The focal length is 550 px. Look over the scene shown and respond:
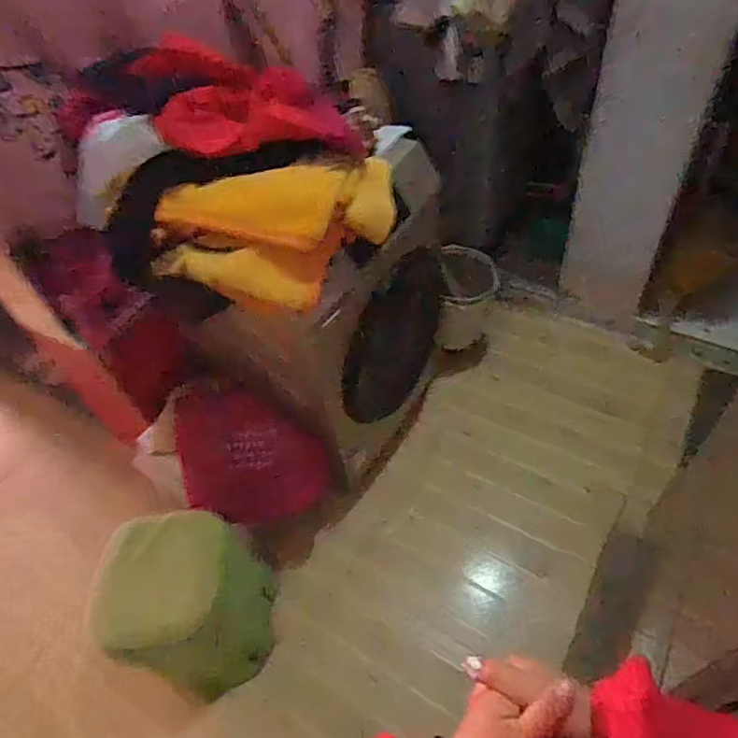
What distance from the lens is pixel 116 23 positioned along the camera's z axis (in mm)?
1183

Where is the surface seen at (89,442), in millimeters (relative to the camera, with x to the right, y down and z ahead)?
(-981, 257, 1923)

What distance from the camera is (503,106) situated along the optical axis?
5.072 ft

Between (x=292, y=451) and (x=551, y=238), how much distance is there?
39.85 inches

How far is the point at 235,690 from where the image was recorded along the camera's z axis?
1366mm

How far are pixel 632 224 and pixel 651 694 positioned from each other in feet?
4.65

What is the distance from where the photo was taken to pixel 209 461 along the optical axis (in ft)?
4.61

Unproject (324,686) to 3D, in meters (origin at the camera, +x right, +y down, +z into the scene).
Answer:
(-0.114, 0.813, 1.406)

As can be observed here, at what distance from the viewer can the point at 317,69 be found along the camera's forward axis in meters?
1.52

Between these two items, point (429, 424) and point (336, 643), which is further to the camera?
point (429, 424)

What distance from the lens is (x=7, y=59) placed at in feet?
3.55

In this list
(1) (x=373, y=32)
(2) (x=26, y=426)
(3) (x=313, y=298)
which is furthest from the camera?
(2) (x=26, y=426)

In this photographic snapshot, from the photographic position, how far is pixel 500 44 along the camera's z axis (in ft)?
4.76

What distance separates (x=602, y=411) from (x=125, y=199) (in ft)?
4.69

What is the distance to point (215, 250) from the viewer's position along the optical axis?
1018mm

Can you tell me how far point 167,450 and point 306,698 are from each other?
2.388 ft

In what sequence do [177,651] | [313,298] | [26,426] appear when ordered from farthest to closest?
1. [26,426]
2. [177,651]
3. [313,298]

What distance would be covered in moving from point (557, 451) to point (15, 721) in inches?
60.59

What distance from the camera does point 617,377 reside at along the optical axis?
66.92 inches

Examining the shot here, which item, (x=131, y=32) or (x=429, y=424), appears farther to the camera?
(x=429, y=424)

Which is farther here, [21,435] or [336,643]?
[21,435]

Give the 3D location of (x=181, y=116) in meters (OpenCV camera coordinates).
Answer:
(-0.357, -0.482, 1.045)

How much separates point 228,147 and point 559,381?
1.22 metres
